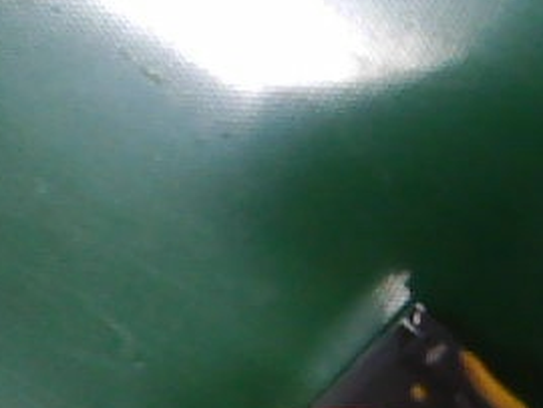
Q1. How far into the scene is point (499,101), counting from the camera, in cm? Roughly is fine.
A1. 16 cm.

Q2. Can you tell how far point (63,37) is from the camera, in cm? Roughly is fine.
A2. 17 cm.

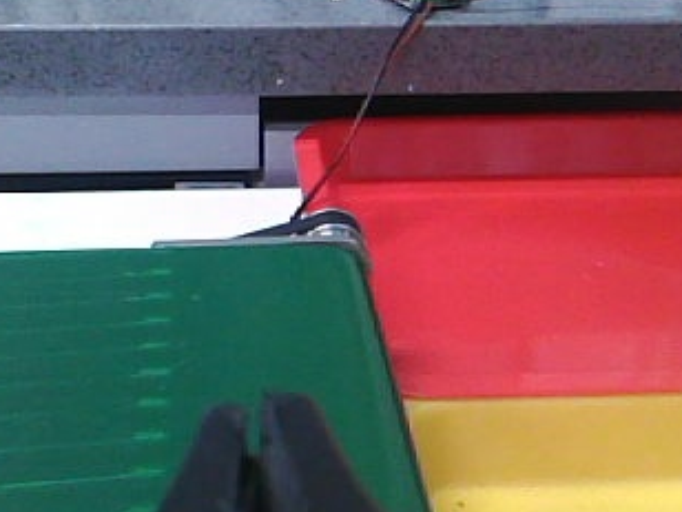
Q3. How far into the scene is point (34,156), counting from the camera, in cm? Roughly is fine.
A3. 58 cm.

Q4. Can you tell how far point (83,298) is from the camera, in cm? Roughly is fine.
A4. 35 cm.

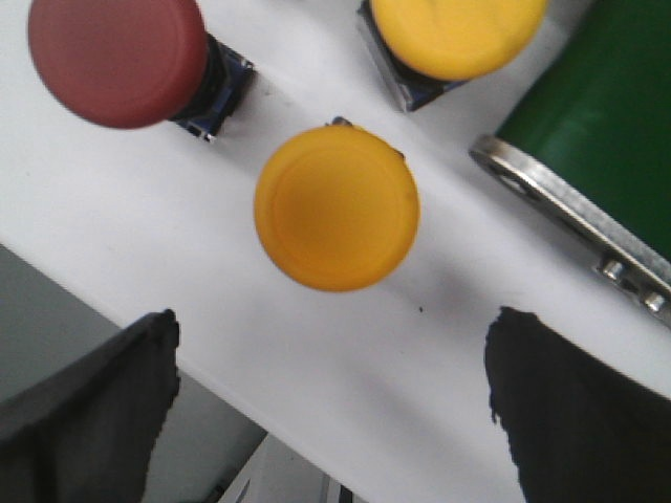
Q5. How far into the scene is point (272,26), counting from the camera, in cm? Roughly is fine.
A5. 19 cm.

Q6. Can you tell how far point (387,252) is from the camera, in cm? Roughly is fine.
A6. 12 cm.

